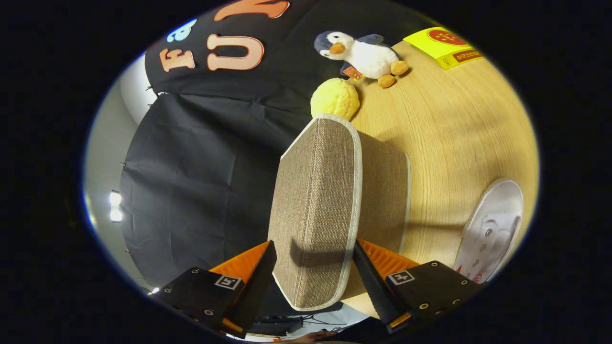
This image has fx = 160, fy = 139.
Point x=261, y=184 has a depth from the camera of 86.1 cm.
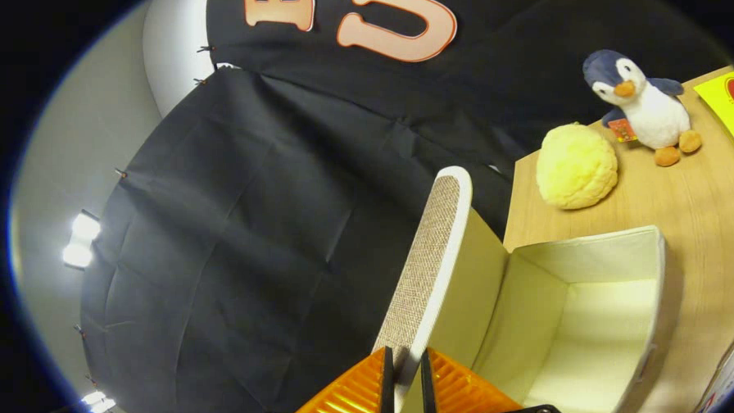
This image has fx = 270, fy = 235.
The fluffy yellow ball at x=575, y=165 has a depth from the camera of 32.2 cm.
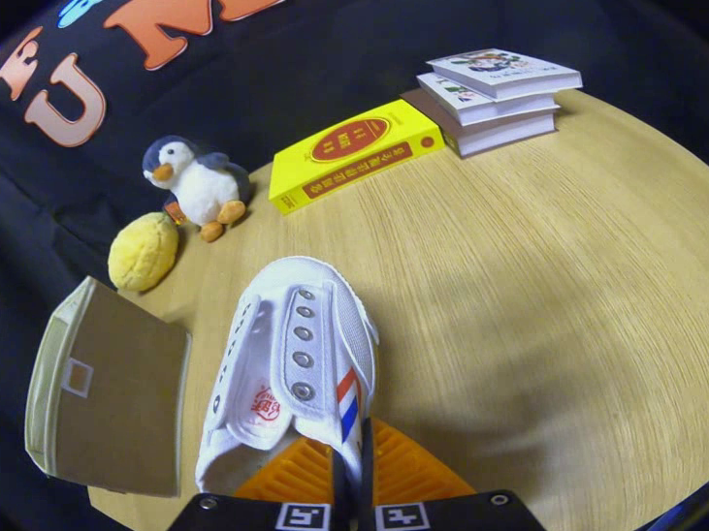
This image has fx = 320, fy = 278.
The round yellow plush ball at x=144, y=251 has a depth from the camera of 47.9 cm.
